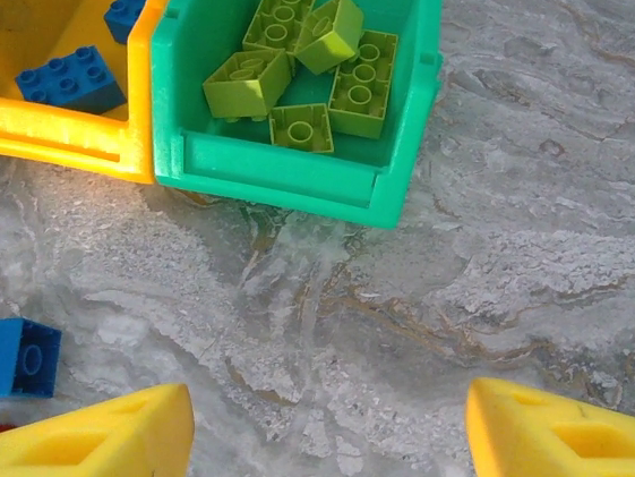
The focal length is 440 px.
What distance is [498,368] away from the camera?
212mm

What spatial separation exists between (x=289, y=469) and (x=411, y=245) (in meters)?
0.12

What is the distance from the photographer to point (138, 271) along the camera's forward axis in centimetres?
23.2

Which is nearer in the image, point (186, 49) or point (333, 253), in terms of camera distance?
point (186, 49)

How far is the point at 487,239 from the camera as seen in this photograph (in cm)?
23.8

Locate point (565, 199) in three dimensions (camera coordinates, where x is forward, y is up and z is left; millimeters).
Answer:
(247, 22, -141)

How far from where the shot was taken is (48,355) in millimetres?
210

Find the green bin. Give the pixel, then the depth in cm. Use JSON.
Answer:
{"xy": [280, 177], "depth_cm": 20.9}

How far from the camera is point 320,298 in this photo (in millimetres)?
226

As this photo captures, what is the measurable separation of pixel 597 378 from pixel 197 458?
0.630 ft

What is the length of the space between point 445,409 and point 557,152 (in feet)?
0.54

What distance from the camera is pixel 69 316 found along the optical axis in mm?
223

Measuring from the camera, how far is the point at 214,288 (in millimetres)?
228

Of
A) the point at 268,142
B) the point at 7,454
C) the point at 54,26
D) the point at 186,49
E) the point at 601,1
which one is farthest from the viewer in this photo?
the point at 601,1

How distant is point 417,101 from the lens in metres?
0.18

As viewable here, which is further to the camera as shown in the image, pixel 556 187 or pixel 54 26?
pixel 54 26

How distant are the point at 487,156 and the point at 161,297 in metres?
0.20

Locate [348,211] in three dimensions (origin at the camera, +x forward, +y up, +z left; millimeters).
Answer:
(209, 13, -14)
